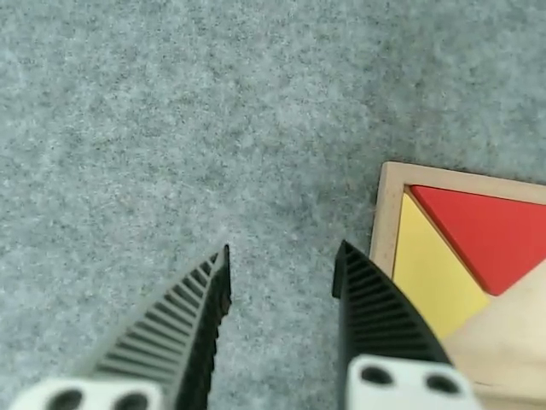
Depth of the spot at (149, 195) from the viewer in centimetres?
About 19.5 centimetres.

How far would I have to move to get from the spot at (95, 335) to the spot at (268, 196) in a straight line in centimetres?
Looks like 11.0 centimetres.

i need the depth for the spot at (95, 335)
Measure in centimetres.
I'd estimate 19.2 centimetres.

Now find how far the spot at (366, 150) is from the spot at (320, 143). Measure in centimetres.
The distance is about 2.4 centimetres.

